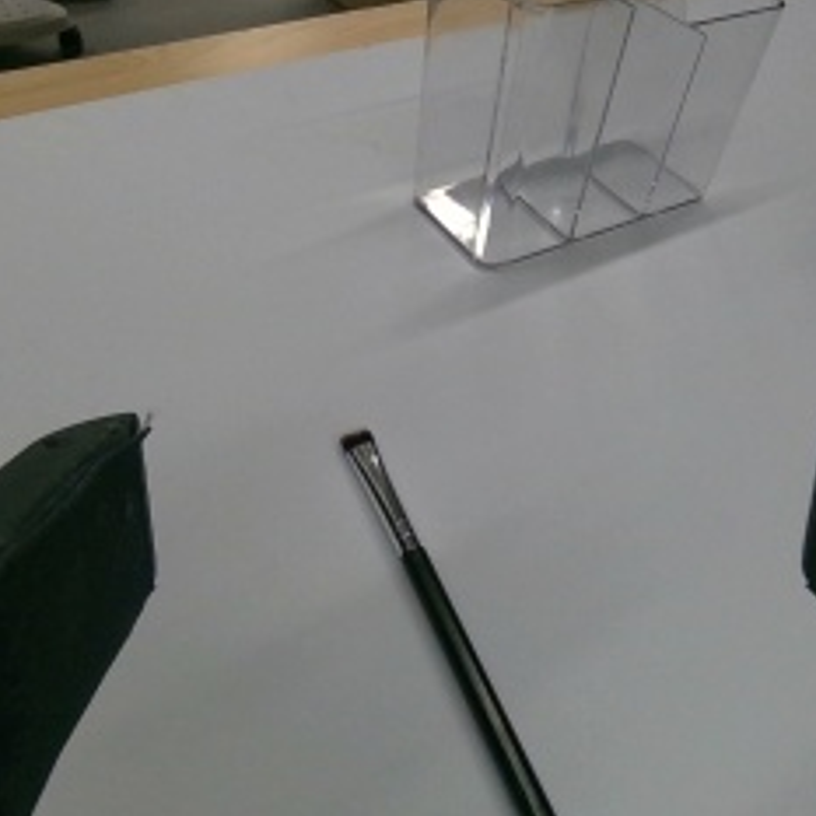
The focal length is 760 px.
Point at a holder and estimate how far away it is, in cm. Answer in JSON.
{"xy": [586, 75], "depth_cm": 25.6}
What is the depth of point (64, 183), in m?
0.326
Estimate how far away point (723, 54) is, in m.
0.284
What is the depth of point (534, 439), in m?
0.246
